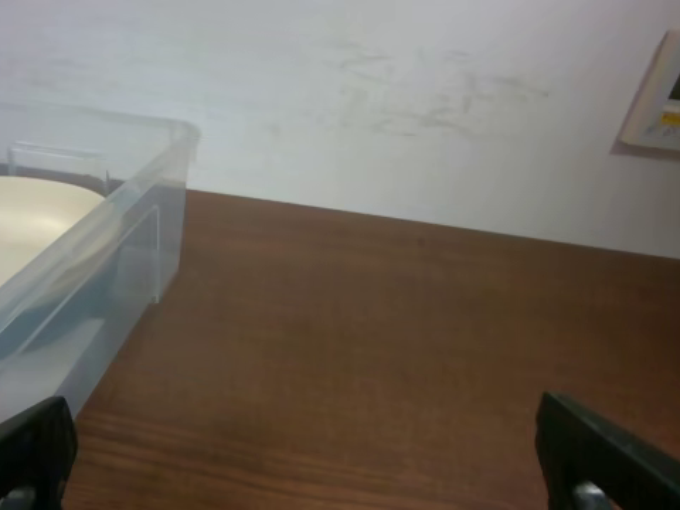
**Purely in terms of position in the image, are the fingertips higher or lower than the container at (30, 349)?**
The fingertips are lower in the image.

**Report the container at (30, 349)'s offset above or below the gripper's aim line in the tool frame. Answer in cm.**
For the arm to point straight at the container at (30, 349), its up/down shift in the tool frame is 5.6 cm down.

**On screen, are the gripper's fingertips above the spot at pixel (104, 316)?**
No.

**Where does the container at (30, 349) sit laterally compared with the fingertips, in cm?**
Taken left-right from the claw, the container at (30, 349) is located 12.2 cm left.

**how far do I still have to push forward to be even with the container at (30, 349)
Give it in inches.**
The gripper's remaining advance to be level with the container at (30, 349) is 3.9 in.

